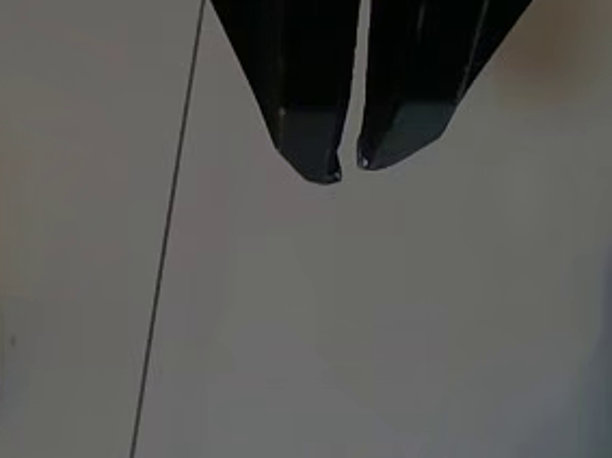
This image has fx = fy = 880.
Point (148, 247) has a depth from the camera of 64.6 cm.
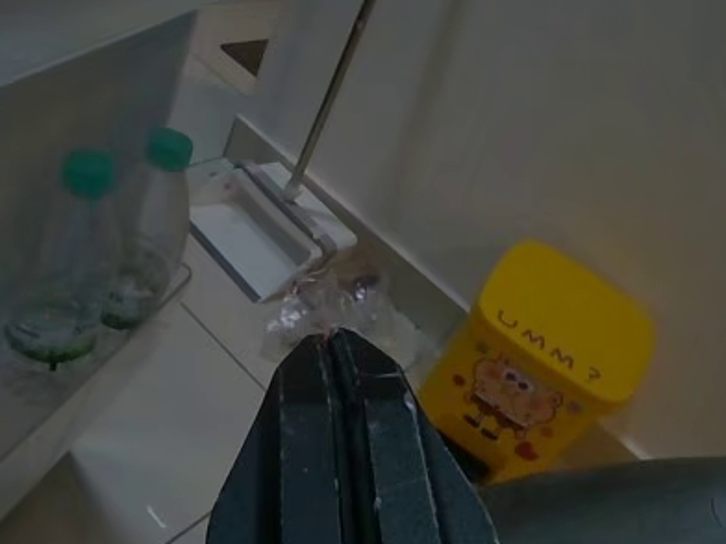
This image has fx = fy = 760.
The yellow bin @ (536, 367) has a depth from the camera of 86.6 cm.
